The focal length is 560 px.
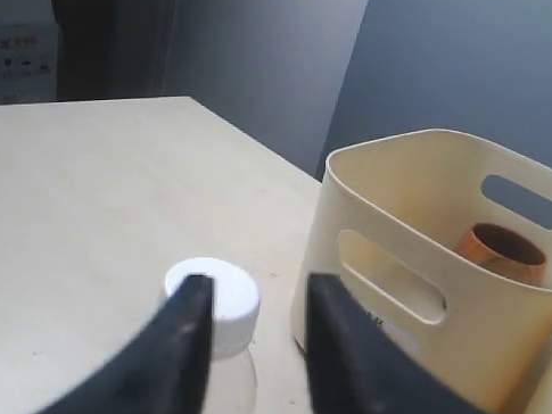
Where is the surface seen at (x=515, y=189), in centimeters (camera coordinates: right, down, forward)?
(35.9, -2.7, 85.6)

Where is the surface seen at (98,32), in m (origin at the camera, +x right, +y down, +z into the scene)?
(-0.524, -0.516, 1.620)

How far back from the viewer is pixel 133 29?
1.603 meters

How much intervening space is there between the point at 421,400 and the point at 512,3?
2.835ft

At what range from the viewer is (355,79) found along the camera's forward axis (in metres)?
1.039

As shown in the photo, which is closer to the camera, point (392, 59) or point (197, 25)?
point (392, 59)

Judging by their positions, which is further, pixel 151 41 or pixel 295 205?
pixel 151 41

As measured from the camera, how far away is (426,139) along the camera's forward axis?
51.4cm

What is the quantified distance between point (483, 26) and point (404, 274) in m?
0.486

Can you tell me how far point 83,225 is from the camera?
496 mm

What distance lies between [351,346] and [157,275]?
1.276 ft

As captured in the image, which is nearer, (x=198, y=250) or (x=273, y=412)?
(x=273, y=412)

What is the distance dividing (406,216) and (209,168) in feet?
0.785

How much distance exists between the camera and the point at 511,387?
36.1cm

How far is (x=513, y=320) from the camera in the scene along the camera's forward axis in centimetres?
31.7

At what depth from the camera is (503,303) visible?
0.312 m

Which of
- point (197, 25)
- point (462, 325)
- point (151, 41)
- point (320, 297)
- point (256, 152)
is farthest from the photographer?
point (151, 41)

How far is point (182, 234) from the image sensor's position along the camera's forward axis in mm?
521

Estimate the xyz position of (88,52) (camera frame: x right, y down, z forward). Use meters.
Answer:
(-0.556, -0.456, 1.627)

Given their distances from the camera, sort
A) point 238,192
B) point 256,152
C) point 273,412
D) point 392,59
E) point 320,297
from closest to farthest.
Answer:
point 320,297 < point 273,412 < point 238,192 < point 256,152 < point 392,59

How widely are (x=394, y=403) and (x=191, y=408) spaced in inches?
1.47

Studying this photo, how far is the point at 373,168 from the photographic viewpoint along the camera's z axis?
0.461 m

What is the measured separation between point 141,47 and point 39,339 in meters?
1.358
